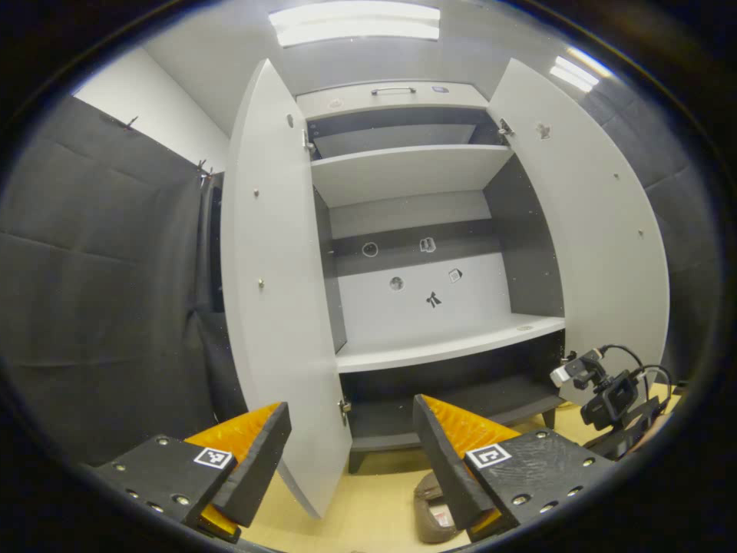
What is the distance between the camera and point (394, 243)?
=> approx. 750 mm
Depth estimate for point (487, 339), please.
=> approx. 438 mm
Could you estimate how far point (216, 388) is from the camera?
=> approx. 885 mm
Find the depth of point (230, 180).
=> approx. 190 mm
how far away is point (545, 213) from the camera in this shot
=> approx. 450 mm
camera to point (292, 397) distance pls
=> approx. 230 mm
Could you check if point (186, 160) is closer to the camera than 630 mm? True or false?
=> false
